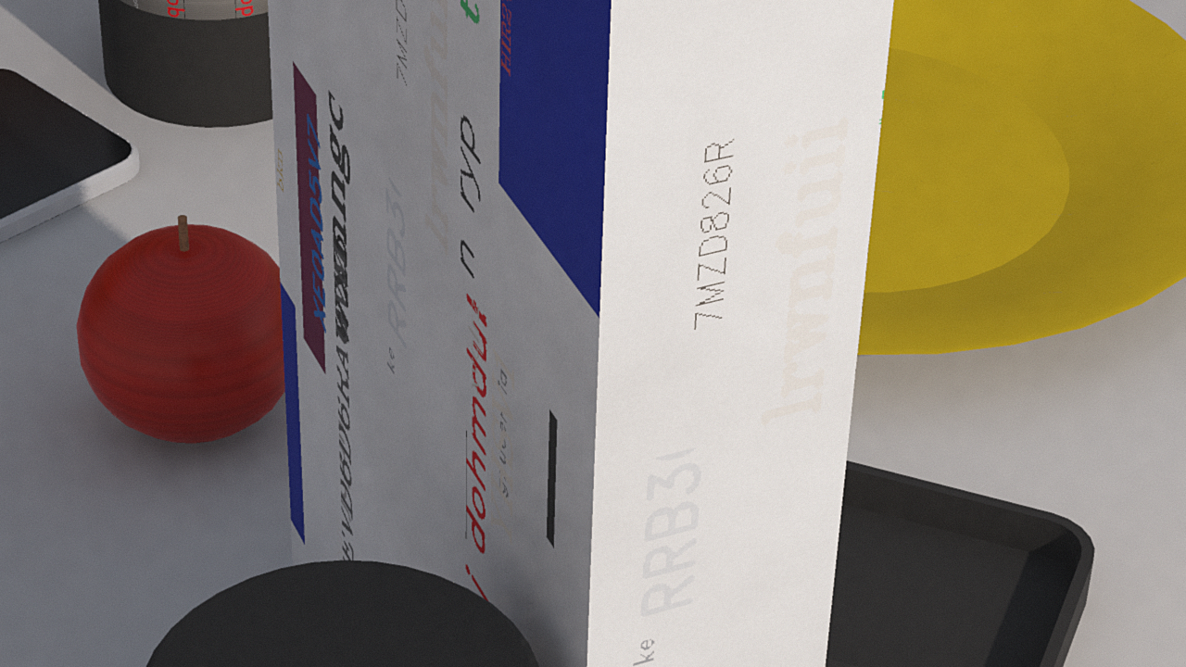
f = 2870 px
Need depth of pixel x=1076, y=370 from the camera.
83.5 centimetres

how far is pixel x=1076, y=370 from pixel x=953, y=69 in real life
16.3 centimetres

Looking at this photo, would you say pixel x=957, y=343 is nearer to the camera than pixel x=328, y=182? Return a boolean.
false

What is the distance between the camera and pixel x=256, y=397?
77.4 centimetres

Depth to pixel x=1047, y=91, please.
94.8 centimetres

